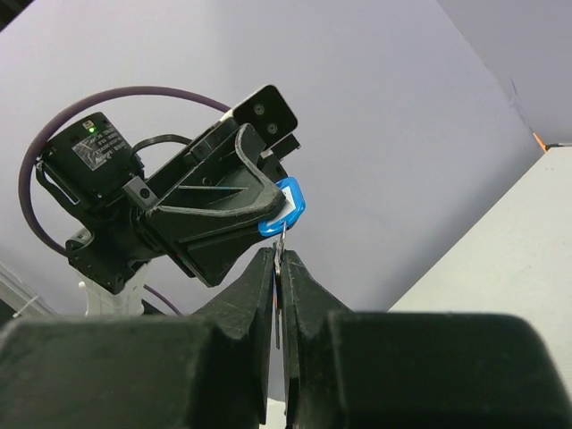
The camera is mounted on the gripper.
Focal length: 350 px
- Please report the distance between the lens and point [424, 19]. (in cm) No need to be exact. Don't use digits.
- seventy-four centimetres
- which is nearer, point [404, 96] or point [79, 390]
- point [79, 390]
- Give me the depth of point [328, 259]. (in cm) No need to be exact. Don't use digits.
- seventy-eight centimetres
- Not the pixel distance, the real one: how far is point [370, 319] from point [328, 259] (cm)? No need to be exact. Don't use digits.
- seventy-six centimetres
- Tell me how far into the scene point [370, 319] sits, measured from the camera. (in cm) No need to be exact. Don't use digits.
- three centimetres
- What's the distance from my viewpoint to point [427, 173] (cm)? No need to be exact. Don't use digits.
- eighty centimetres
